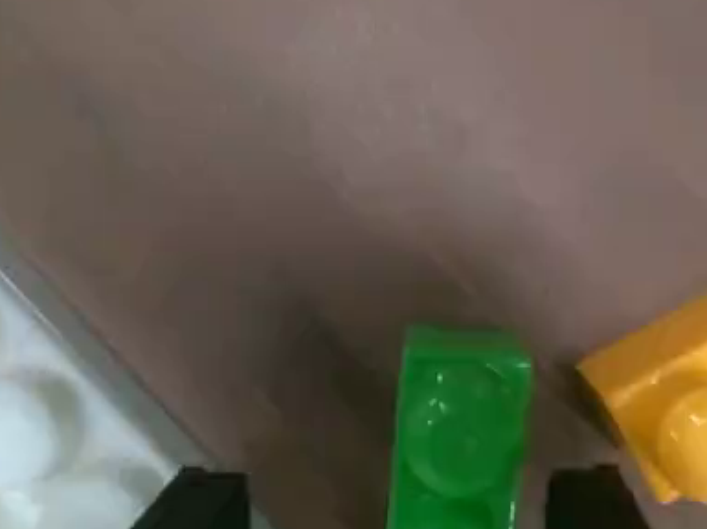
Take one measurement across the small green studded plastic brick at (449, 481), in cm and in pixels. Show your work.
True size ~ 2.9 cm
Opposite edges: (391, 476), (517, 489)
Size in the image = sqrt((517 - 391)**2 + (489 - 476)**2) = 127 px
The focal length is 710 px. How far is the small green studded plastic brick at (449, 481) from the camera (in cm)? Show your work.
Depth = focal length * true size / size in the image = 710 * 2.9 / 127 = 16.2 cm
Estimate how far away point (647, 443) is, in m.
0.163
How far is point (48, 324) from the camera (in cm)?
18.4
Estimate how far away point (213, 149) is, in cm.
19.6
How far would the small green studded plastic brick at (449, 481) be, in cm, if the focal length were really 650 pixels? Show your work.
Depth = focal length * true size / size in the image = 650 * 2.9 / 127 = 14.8 cm
